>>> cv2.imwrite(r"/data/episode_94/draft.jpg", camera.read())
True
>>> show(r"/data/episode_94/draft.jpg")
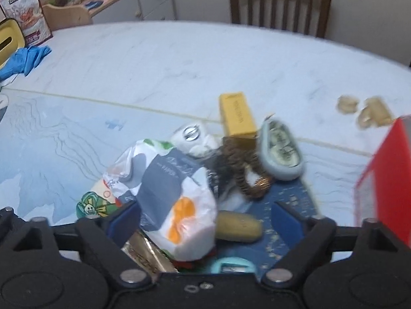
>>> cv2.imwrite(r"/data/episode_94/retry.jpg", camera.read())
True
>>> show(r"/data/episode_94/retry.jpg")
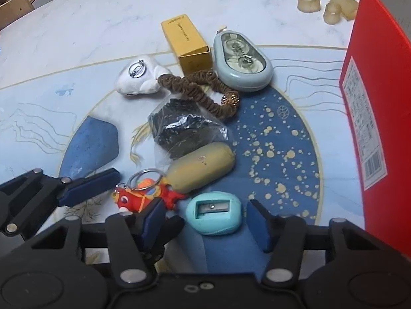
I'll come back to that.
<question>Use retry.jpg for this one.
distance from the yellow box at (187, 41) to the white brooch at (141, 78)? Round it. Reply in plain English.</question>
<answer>Looks like 2 inches.</answer>
